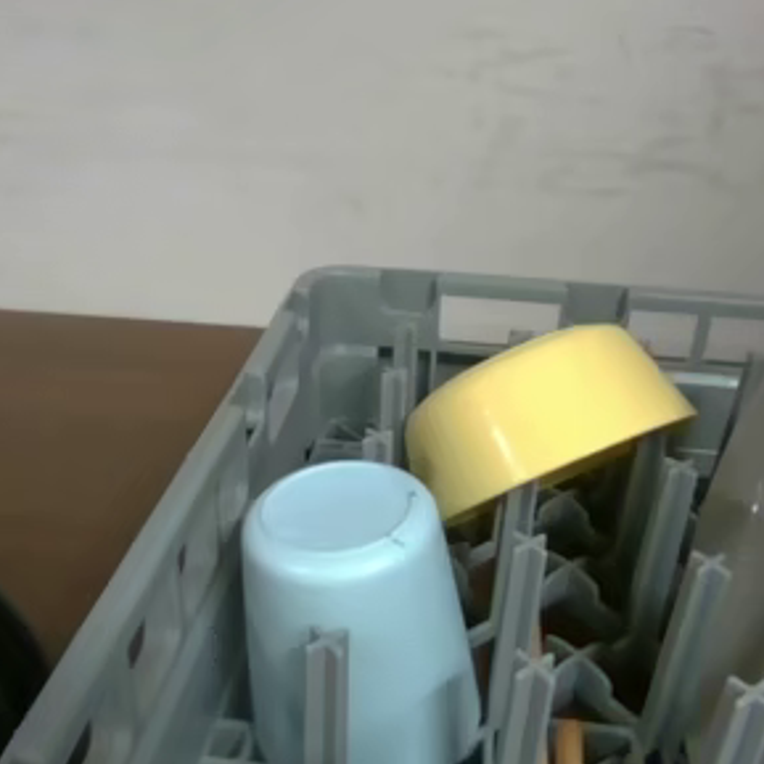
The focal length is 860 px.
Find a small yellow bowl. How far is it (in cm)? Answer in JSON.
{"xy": [569, 395], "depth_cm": 31.0}
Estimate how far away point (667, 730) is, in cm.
28.7
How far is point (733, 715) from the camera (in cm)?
21.2
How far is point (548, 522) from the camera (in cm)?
39.1
